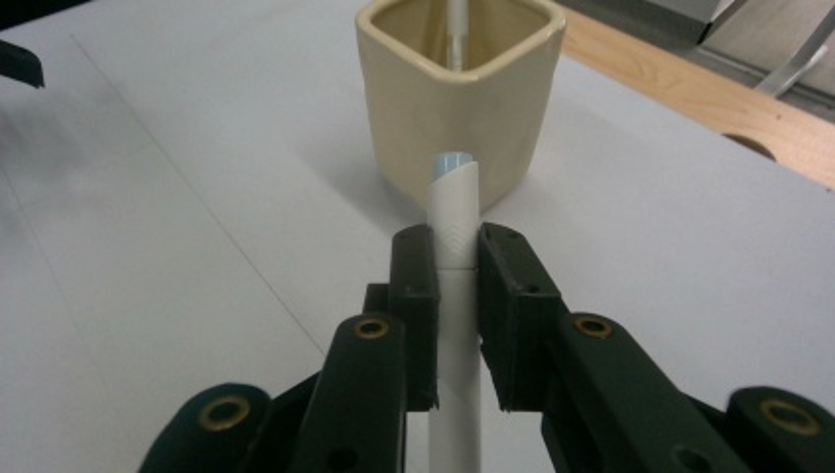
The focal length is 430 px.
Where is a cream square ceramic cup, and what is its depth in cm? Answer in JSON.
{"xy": [471, 111], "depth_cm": 18.4}
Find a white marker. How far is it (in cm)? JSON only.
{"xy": [453, 310], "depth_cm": 9.7}
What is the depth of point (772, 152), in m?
0.312
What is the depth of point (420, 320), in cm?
7.5
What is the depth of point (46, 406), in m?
0.210
